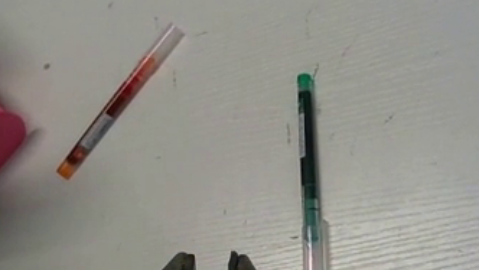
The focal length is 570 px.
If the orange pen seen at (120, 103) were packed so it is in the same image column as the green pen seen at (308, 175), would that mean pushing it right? yes
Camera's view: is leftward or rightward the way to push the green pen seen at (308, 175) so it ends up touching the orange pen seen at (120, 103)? leftward
